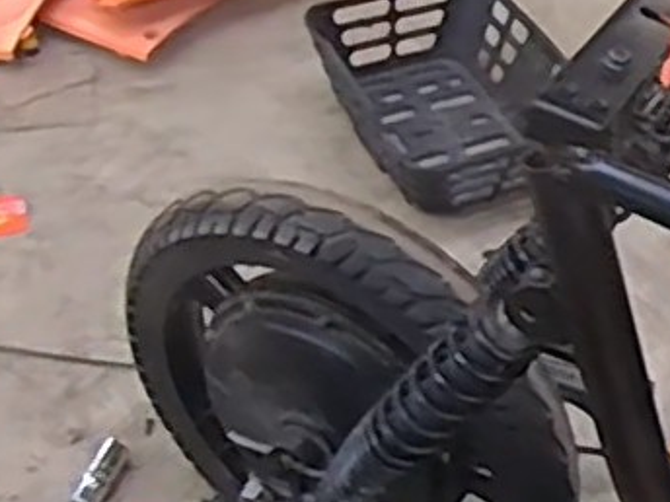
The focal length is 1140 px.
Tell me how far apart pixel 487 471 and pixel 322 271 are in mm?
200

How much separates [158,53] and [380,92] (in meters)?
0.285

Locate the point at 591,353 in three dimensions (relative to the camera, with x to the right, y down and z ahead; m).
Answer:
(0.125, 0.050, 0.549)

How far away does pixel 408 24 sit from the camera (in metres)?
1.450

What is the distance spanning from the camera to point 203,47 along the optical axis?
58.13 inches

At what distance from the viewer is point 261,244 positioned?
0.776 m

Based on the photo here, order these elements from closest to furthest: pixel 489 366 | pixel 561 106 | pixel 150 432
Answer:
pixel 561 106
pixel 489 366
pixel 150 432

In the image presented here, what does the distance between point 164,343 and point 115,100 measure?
22.32 inches

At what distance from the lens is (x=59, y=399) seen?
114.3 cm

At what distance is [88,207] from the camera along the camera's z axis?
1.331 m

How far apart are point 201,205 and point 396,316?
166 millimetres

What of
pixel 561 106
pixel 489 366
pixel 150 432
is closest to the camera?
pixel 561 106

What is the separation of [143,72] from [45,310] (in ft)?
1.277

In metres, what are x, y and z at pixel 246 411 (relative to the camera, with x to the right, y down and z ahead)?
(-0.066, 0.121, 0.885)

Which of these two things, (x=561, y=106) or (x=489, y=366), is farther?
(x=489, y=366)

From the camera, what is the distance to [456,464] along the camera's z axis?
2.719 ft

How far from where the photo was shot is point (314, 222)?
29.83 inches

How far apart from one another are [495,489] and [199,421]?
27.7 centimetres

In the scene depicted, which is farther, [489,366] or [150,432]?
[150,432]

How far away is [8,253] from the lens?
1.256 metres

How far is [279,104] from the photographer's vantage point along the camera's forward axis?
1423 mm

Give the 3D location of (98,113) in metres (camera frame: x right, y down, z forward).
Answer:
(-0.286, -0.169, 1.418)
